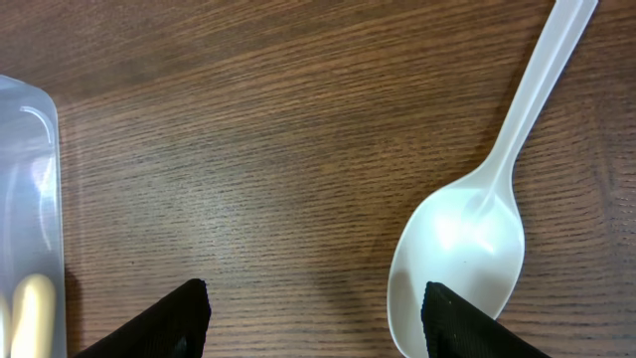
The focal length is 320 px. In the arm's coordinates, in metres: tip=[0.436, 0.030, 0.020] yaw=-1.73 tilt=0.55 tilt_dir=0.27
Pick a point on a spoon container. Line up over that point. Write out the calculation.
Spoon container: pixel (24, 199)
Going straight down, the gripper lands at: (334, 273)
Offset right in the image: about -0.166 m
Offset up in the image: about 0.027 m
Image right, in the arm's axes = (cos(yaw), sin(yaw)) = (cos(-1.73), sin(-1.73)) = (-0.159, -0.987)
Image up, in the arm's axes = (-sin(yaw), cos(yaw)) = (0.987, -0.159)
Move = offset right * image right + offset up * image up = -0.166 * (-0.159, -0.987) + 0.027 * (0.987, -0.159) = (0.053, 0.160) m
Target = tip + move = (0.436, 0.030) + (0.053, 0.160) = (0.489, 0.190) m
Length of the move = sqrt(0.053^2 + 0.160^2) = 0.169 m
Already lined up (within 0.02 m)? 0.169 >= 0.02, so no
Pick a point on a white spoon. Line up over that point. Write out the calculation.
White spoon: pixel (477, 239)
Going straight down, the gripper lands at: (334, 273)
Offset right in the image: about 0.050 m
Offset up in the image: about 0.016 m
Image right, in the arm's axes = (cos(yaw), sin(yaw)) = (cos(-1.73), sin(-1.73)) = (-0.159, -0.987)
Image up, in the arm's axes = (-sin(yaw), cos(yaw)) = (0.987, -0.159)
Move = offset right * image right + offset up * image up = 0.050 * (-0.159, -0.987) + 0.016 * (0.987, -0.159) = (0.008, -0.052) m
Target = tip + move = (0.436, 0.030) + (0.008, -0.052) = (0.444, -0.022) m
Length of the move = sqrt(0.008^2 + (-0.052)^2) = 0.053 m
Already lined up (within 0.02 m)? 0.053 >= 0.02, so no
